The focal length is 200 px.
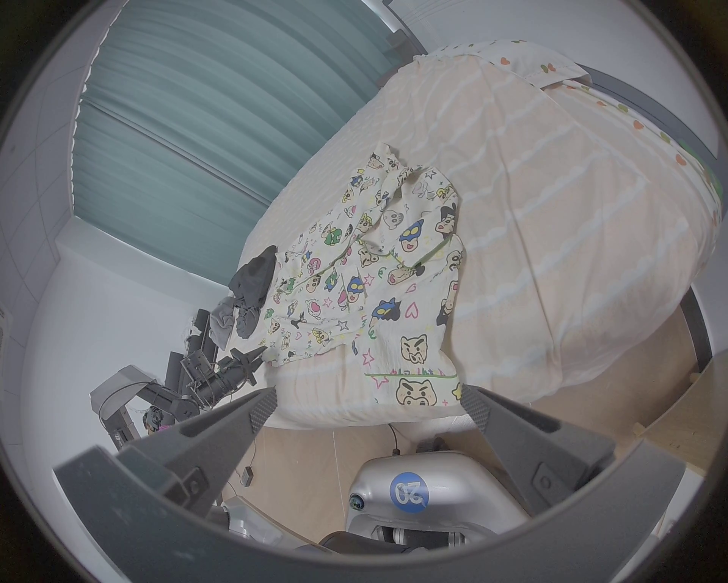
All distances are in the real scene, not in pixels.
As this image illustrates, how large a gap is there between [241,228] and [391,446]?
7.479 ft

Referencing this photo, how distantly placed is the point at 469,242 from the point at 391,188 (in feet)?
0.705

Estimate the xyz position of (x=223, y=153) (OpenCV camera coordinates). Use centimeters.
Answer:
(-117.5, -115.2, 121.0)

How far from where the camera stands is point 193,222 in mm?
1634

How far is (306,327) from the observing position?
41.2 cm

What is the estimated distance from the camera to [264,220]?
1311mm

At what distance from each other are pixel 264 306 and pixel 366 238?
502 mm

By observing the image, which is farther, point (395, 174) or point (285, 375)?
point (285, 375)

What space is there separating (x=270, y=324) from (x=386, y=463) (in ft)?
1.550

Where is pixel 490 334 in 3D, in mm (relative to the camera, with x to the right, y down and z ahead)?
(142, 48, 195)

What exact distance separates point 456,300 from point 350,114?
5.489 feet

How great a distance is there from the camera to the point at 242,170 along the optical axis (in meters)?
1.377

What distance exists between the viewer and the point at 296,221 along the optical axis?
77.7 cm

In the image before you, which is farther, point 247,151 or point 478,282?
point 247,151

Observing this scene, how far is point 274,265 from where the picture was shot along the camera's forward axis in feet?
2.449

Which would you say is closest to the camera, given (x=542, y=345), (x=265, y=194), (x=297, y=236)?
(x=542, y=345)

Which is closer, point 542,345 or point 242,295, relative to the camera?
point 542,345

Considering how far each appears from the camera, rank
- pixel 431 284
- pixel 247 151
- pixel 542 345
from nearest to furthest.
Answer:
pixel 542 345
pixel 431 284
pixel 247 151

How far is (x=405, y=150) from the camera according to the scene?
41.9cm

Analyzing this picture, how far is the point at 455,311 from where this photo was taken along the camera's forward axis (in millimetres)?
232

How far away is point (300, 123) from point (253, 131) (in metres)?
0.382

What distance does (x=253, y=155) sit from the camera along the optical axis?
4.262 ft

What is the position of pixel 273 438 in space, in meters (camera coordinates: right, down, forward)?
(-0.614, 1.007, 1.081)
